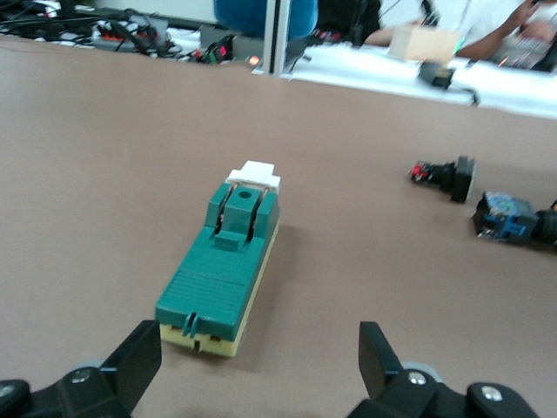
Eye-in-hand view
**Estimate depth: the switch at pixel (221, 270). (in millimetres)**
Maybe 194 mm.

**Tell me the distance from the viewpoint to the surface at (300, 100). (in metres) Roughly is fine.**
Looks like 0.58 m.

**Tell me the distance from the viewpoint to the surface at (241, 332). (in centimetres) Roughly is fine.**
The surface at (241, 332) sits about 18 cm away.

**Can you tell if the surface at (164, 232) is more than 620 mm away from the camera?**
No

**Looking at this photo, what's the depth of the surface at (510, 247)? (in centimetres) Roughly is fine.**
Roughly 29 cm from the viewpoint.

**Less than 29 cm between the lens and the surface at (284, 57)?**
No

